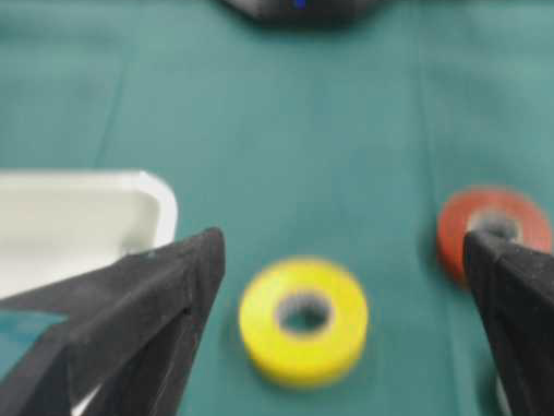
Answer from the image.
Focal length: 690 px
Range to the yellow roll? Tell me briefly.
Close to 39 centimeters.
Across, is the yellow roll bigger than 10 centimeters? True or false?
false
